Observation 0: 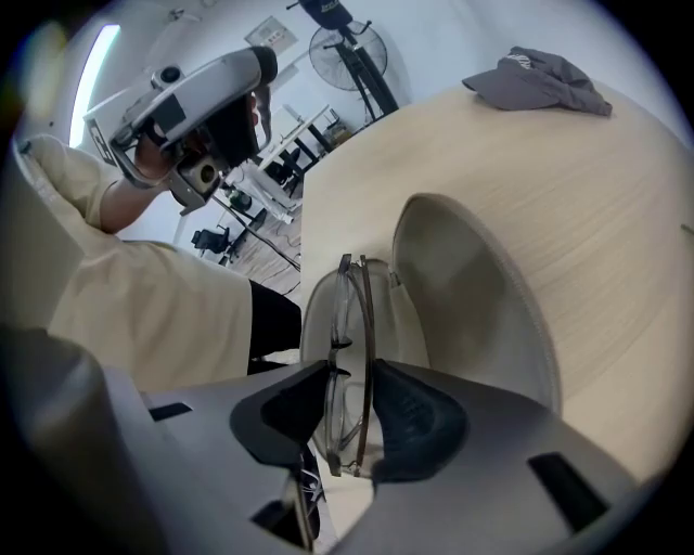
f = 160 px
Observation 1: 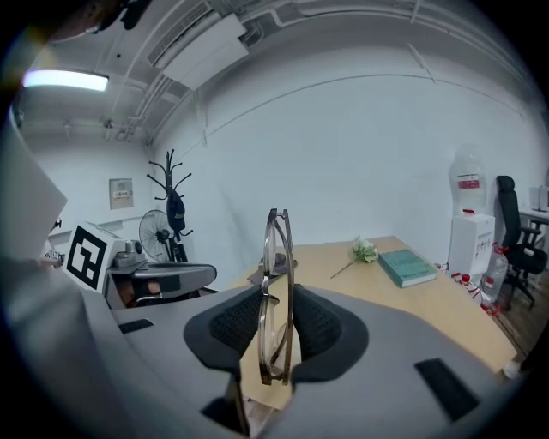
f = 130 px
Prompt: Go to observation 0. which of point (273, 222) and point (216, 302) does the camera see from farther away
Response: point (273, 222)

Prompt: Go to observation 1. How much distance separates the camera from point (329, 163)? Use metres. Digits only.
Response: 1.018

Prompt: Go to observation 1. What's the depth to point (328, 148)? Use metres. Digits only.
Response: 1.003

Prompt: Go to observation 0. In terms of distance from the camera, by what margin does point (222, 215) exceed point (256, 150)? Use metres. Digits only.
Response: 2.746

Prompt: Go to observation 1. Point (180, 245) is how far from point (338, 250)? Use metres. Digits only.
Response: 1.302

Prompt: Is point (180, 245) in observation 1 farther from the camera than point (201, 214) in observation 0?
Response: no

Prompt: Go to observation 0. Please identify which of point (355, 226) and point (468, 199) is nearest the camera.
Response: point (468, 199)

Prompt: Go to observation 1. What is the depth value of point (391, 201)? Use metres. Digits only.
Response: 0.865

